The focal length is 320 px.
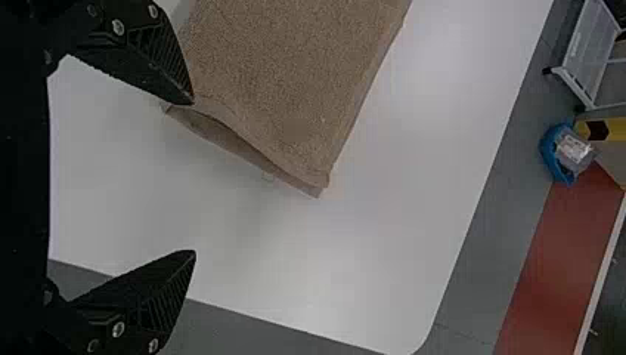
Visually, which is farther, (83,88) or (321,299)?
(321,299)

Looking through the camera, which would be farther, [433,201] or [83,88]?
[433,201]

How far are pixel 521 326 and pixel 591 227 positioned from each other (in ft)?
2.862

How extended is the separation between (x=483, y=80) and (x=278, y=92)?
27.3 cm

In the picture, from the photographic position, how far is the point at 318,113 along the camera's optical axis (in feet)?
0.992

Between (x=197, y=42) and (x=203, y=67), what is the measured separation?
0.064 feet

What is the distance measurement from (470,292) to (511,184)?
0.613 metres

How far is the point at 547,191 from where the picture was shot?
1862mm

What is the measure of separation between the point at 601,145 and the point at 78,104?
2483mm

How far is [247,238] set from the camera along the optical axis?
284 millimetres

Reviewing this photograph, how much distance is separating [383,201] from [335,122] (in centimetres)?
10.2

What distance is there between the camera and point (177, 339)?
1.053 m

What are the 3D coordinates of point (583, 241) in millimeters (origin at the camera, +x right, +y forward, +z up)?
(1744, 2080, -430)

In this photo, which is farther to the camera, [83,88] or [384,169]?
[384,169]

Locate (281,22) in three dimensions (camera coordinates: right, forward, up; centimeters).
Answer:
(-3.2, 28.2, 13.5)

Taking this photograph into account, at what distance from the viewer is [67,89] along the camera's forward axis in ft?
0.725

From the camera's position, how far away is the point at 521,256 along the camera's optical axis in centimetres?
179.4

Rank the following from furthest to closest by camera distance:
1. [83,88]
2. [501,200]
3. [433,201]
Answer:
[501,200] → [433,201] → [83,88]

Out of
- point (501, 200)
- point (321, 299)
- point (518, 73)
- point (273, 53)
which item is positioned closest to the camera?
point (273, 53)

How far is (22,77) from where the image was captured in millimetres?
94

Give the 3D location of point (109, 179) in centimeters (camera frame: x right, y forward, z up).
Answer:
(-15.4, 23.6, -0.3)

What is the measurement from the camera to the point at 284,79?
28.6cm

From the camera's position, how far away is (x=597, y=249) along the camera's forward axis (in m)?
2.164
